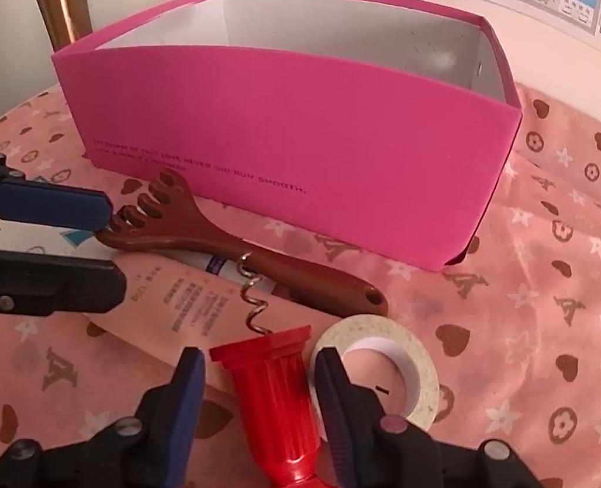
[request] I'm wondering how far the surface at (x=279, y=258) is from the surface at (x=377, y=270). Roughly is fine. Write numbers in words.
[reply] Six centimetres.
[request] Please report the distance between the lens and the surface at (x=400, y=39). Roughly is fine. Write numbers in words.
[reply] Thirty-one centimetres.
[request] When you look at this picture and think about how far things are from the camera, which would you say is nearer, the surface at (x=58, y=429) or the surface at (x=32, y=116)?
[reply] The surface at (x=58, y=429).
[request] Determine whether the surface at (x=506, y=371) is positioned farther from the camera than the surface at (x=377, y=270). True or false?
[reply] False.
[request] Find the depth of the surface at (x=279, y=258). Roughly is fine. Write numbers in words.
[reply] Seventeen centimetres.
